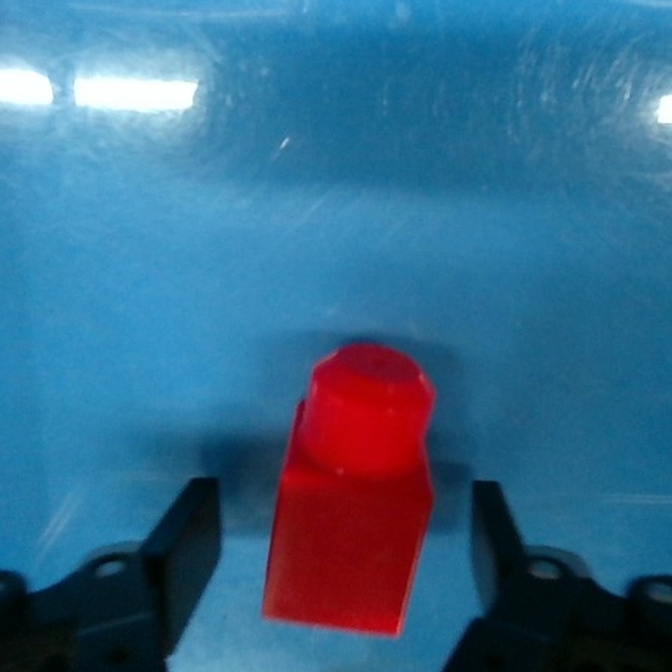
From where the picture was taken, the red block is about 5 in away.
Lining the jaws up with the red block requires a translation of 0 in right and 1 in up.
